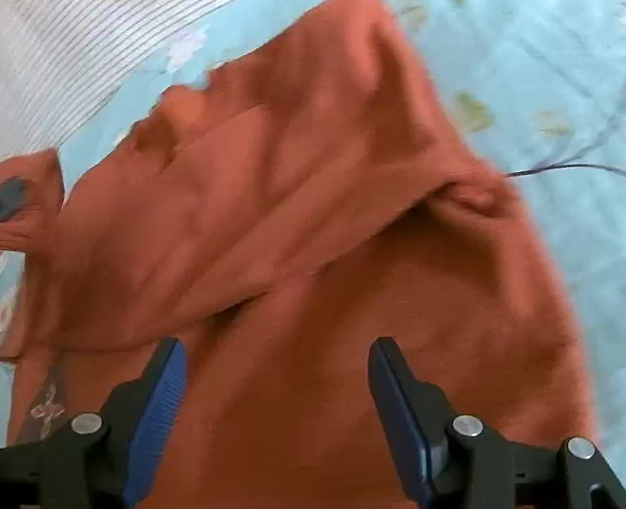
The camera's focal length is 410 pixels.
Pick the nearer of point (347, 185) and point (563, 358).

point (563, 358)

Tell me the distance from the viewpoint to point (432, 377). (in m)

around 0.125 meters

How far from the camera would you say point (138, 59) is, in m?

around 0.467 meters

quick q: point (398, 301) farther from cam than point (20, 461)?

yep

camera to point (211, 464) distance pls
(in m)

around 0.178 meters

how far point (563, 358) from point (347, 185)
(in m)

around 0.129 meters

